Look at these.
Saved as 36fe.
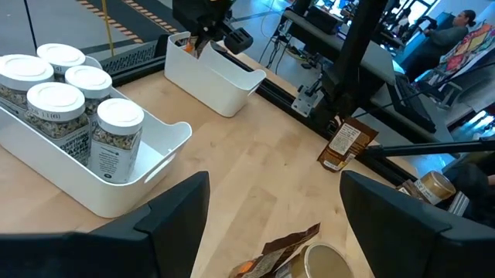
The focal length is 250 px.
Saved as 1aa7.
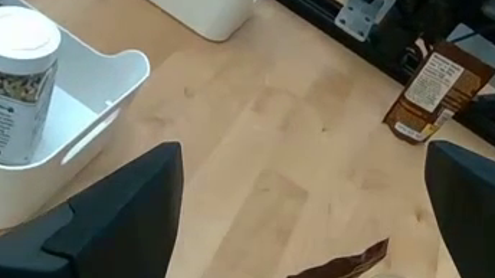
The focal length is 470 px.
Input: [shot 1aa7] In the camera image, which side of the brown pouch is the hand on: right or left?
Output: Left.
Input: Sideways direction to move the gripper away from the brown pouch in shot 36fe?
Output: Left.
